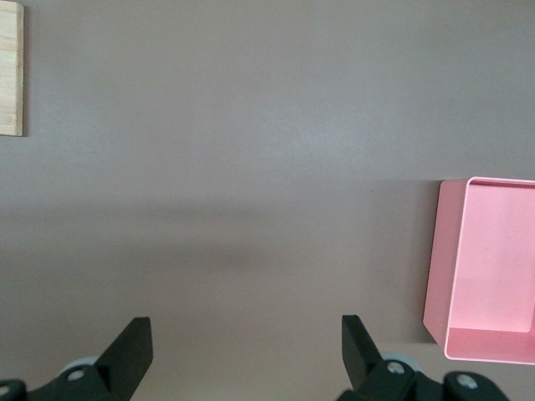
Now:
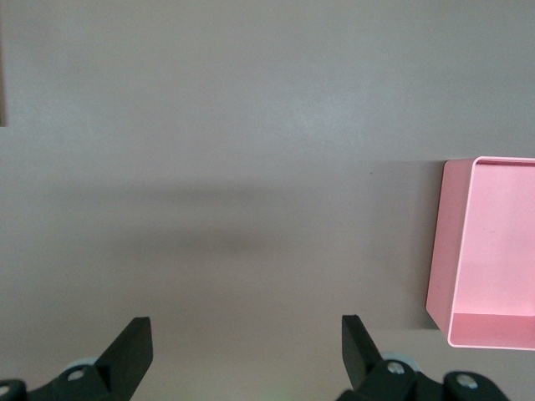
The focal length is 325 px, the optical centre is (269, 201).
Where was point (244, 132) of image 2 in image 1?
[253, 148]
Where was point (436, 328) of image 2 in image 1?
[433, 342]
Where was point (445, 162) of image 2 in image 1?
[441, 182]
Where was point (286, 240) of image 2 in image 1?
[289, 252]
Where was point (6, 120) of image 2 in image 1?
[28, 131]
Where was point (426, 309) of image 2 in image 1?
[423, 323]
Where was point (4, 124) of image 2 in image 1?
[26, 134]
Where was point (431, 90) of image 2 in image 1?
[428, 115]
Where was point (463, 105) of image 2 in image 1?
[458, 129]
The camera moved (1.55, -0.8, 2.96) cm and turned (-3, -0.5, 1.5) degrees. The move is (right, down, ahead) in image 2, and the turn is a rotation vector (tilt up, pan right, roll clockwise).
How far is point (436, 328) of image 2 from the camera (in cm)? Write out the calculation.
Match in image 1: (433, 342)
Lens distortion: small
With the camera's turn undone = (433, 342) rotated by (3, 0.5, -1.5) degrees = (437, 319)
Parallax in y = 319 - 328 = -9 px, too small to triangulate
Depth ≈ 64.1 cm
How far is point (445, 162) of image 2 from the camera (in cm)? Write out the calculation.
Match in image 1: (441, 182)
Lens distortion: small
With the camera's turn undone = (441, 182) rotated by (3, 0.5, -1.5) degrees = (445, 160)
Parallax in y = 160 - 162 = -2 px, too small to triangulate
Depth ≈ 58.4 cm
